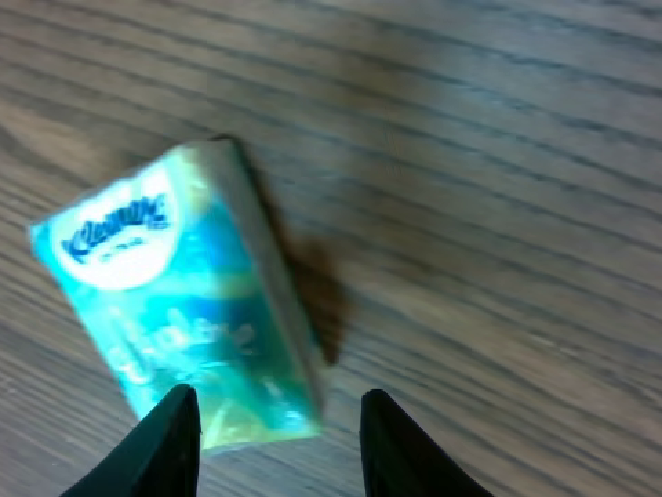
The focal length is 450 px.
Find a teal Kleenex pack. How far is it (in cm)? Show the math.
Pixel: (159, 253)
Edges: (126, 176), (236, 443)
Apparent size = sqrt((236 - 126)^2 + (443 - 176)^2) = 289 px
True size: about 7.1 cm
Depth = focal length * true size / apparent size = 450 * 7.1 / 289 = 11.1 cm
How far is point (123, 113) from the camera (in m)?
0.125
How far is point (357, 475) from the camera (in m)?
0.141
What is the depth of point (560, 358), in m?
0.121
